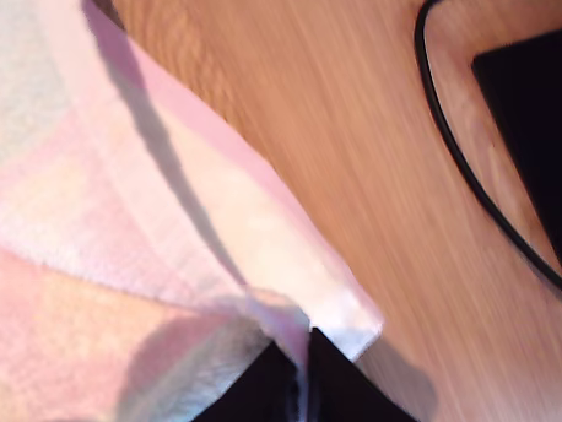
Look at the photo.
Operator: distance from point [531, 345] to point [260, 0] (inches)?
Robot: Close to 7.3in.
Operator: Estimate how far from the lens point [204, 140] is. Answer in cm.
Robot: The camera is 20.6cm from point [204, 140].
